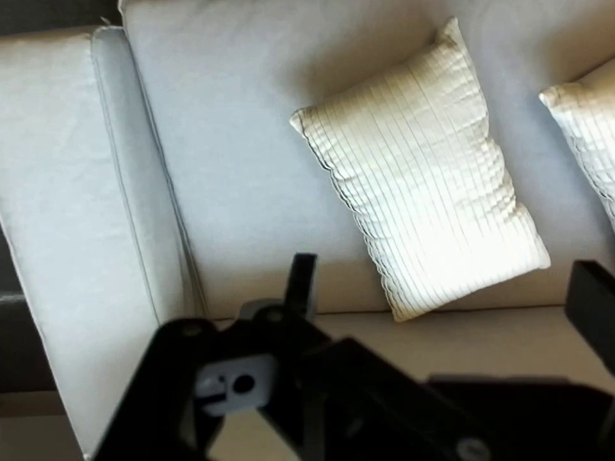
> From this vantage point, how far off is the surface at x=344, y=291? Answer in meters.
Somewhere near 0.900 meters.
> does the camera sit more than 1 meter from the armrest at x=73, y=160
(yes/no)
No
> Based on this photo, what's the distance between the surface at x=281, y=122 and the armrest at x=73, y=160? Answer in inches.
That's roughly 13.1 inches.
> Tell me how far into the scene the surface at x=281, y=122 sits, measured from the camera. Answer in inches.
Roughly 31.5 inches.
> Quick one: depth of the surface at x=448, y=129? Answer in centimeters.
66.4 centimeters from the camera.
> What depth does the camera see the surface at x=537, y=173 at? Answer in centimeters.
77.9 centimeters from the camera.
